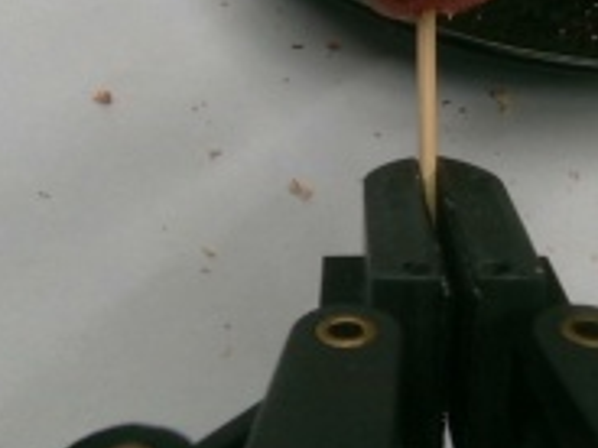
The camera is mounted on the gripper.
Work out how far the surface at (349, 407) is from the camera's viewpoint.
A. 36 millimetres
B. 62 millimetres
B
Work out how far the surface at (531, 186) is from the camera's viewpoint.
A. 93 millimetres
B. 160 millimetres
B
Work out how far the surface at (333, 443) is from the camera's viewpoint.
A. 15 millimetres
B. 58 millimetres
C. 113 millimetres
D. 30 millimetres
B
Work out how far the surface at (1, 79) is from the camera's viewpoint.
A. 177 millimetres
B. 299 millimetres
A
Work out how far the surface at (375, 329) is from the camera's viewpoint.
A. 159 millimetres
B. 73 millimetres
B
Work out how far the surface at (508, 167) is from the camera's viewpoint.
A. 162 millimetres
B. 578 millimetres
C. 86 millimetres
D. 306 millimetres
A
